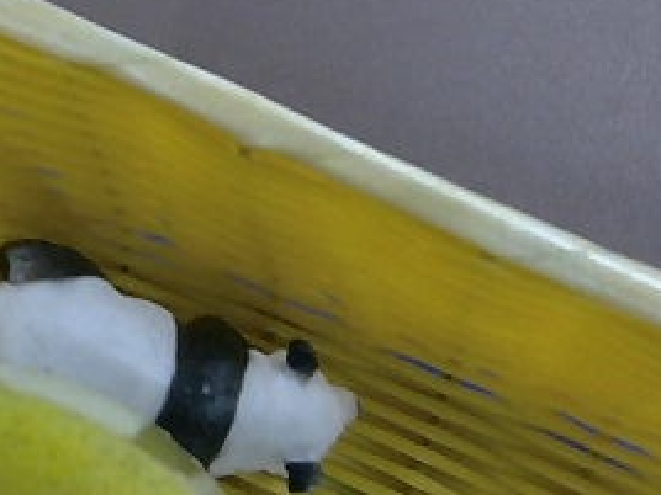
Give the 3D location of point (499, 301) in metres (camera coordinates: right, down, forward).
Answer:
(0.033, 0.010, 0.233)

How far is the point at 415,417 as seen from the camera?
277 millimetres

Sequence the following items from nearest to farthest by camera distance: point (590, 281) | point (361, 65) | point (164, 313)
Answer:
point (590, 281)
point (164, 313)
point (361, 65)

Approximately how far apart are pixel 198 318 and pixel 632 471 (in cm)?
10.5

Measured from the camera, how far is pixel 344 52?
29.5 centimetres

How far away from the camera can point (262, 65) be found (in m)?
0.291

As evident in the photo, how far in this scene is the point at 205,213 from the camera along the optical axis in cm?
24.9

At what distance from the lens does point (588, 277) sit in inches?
8.49

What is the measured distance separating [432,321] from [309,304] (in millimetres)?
30

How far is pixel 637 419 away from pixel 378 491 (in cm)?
5.9

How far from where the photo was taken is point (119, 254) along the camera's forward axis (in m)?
0.271

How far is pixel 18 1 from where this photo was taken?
21.9 cm

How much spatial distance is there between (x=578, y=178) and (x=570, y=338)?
0.234 ft

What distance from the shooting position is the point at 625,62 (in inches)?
11.91

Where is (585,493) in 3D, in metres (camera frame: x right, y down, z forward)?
(0.057, 0.055, 0.275)

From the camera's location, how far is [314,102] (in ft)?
0.956

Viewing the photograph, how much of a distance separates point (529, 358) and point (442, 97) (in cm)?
7.7

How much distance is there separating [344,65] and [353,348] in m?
0.073

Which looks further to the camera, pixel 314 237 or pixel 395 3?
pixel 395 3

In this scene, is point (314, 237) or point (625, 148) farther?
point (625, 148)

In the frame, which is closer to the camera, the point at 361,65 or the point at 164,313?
the point at 164,313

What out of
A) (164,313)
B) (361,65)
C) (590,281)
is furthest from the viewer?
(361,65)

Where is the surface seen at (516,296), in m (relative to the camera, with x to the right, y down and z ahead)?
(0.035, 0.009, 0.229)
